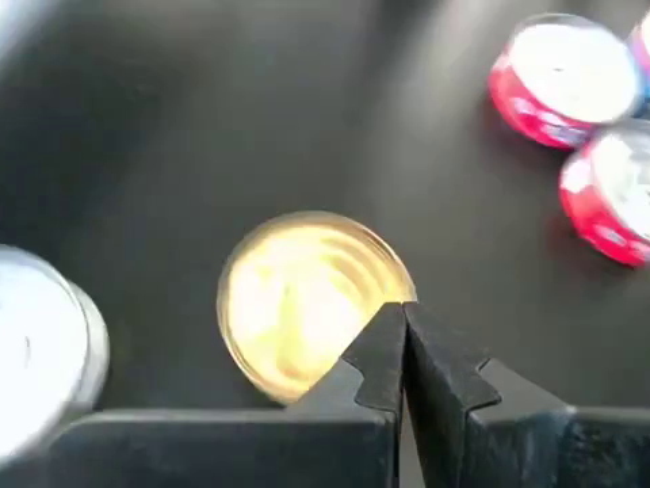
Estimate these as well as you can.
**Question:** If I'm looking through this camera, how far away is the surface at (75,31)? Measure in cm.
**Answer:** about 27.1 centimetres

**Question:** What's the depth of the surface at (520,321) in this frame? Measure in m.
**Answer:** about 0.235 metres

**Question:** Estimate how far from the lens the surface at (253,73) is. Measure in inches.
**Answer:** about 10.8 inches

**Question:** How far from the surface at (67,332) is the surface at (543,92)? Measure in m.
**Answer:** about 0.278 metres

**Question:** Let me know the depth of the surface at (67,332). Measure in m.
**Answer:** about 0.184 metres

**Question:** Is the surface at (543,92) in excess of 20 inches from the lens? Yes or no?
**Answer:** no

